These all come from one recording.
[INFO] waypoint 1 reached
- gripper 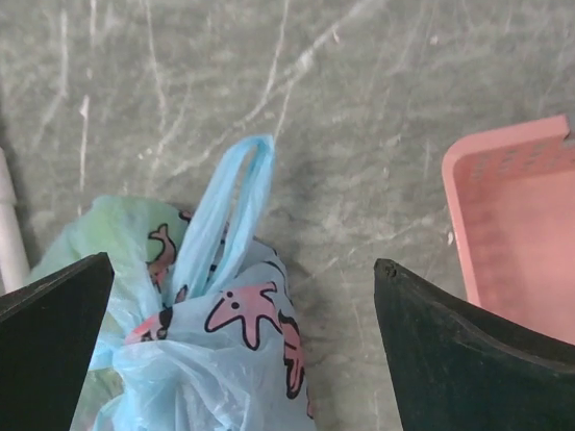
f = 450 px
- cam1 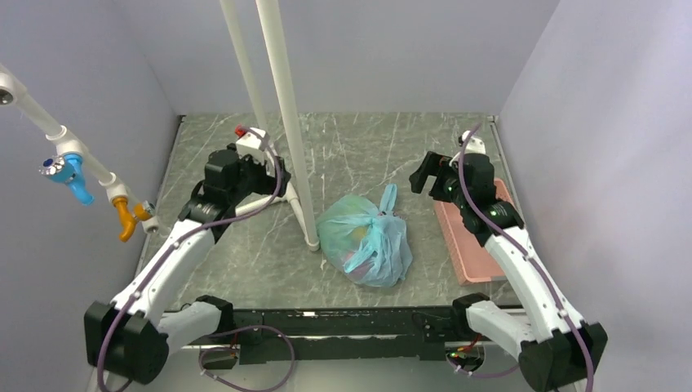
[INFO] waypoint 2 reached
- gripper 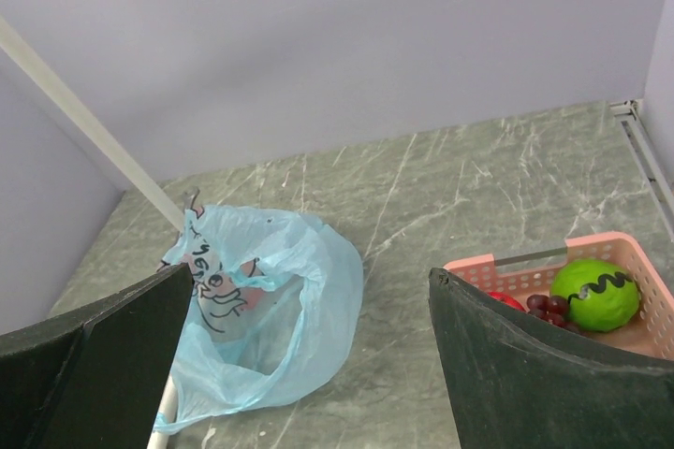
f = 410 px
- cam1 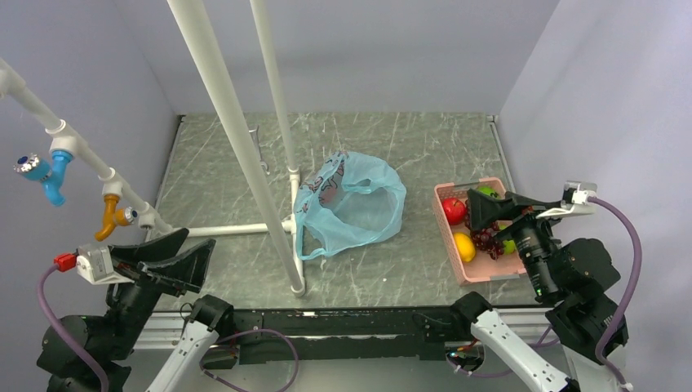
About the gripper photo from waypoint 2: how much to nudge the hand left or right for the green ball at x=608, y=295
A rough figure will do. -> 298 mm right
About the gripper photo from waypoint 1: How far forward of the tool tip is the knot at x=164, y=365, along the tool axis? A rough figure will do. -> ~19 mm
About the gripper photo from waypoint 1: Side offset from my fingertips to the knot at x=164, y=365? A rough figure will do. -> 49 mm left
